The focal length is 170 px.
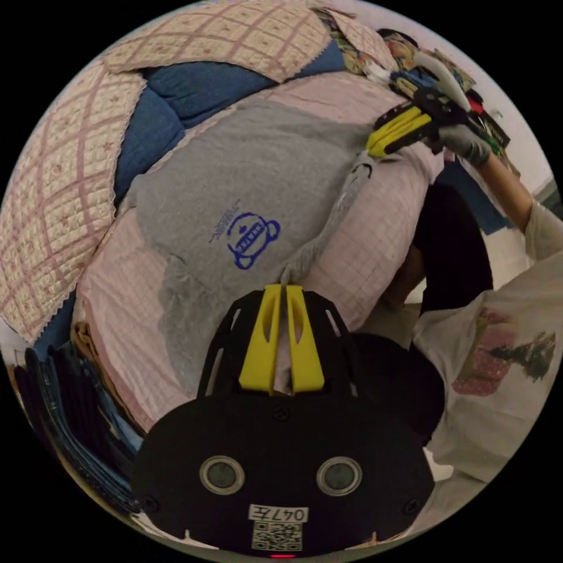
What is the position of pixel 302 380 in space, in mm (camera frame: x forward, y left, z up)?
(63, -9, -40)

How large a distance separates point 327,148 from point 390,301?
78.3 centimetres

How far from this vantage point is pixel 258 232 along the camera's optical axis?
0.943 feet

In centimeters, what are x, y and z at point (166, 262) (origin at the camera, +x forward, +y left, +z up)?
(30.0, 25.2, 5.1)

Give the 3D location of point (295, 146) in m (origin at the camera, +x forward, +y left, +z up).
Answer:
(0.320, -0.032, 0.345)

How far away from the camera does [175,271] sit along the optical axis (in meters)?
0.284

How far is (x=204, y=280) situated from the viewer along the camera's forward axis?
28.4 cm

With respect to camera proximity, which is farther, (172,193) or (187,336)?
(172,193)

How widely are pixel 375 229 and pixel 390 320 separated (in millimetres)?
718

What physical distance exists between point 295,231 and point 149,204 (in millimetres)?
409

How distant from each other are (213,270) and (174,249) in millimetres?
114

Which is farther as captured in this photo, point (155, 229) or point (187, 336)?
point (155, 229)

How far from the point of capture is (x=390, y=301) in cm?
77.6

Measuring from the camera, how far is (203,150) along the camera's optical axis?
13.68 inches

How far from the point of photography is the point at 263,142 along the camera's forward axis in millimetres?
332

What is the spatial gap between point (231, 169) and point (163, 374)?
0.485 metres

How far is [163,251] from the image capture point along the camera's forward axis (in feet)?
0.990

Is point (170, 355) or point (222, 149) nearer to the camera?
point (170, 355)

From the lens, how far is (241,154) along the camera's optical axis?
32.9cm

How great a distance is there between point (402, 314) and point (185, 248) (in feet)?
3.386

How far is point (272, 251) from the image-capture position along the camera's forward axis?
0.280 metres
